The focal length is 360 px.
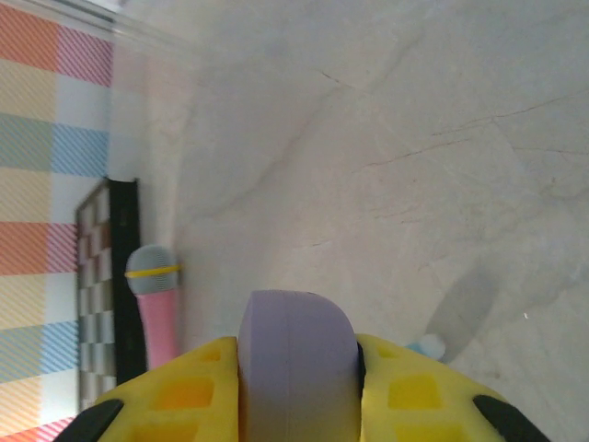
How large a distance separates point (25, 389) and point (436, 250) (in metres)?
0.714

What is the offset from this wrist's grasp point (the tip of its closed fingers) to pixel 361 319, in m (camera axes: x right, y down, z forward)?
(0.041, 0.023, 0.124)

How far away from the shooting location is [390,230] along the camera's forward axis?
20.5 cm

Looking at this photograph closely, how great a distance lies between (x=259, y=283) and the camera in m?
0.293

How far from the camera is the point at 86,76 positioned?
0.660 meters

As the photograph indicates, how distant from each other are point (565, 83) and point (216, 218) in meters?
0.276

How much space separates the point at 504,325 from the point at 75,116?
0.728 meters

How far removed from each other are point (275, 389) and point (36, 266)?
689 mm

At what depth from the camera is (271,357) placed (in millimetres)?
73

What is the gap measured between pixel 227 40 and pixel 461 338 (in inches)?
12.65

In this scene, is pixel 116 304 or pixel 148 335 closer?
pixel 148 335

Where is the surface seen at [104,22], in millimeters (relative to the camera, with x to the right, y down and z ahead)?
(-343, -369, 661)

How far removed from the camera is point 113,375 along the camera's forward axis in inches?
16.99

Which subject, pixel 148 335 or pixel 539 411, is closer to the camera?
pixel 539 411

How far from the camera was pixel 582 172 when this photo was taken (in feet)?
0.465

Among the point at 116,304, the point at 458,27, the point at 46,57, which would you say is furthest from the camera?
the point at 46,57

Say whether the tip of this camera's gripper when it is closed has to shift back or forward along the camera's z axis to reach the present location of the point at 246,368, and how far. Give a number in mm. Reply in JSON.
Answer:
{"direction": "back", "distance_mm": 20}

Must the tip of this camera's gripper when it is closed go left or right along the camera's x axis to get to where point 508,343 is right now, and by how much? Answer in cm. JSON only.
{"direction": "right", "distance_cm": 9.5}

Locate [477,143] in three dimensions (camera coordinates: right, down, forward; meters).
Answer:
(0.089, -0.038, 0.172)

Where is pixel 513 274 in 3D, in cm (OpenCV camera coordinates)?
(9.8, 2.3, 15.8)

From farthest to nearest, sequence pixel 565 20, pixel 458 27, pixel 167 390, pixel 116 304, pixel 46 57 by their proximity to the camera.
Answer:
pixel 46 57, pixel 116 304, pixel 458 27, pixel 565 20, pixel 167 390

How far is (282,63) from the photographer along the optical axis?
0.927ft

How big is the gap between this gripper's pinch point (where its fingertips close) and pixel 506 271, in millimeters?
117

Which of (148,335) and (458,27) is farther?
(148,335)

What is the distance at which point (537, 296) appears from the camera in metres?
0.151

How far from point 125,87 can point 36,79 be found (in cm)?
17.6

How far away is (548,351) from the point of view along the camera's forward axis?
0.485 ft
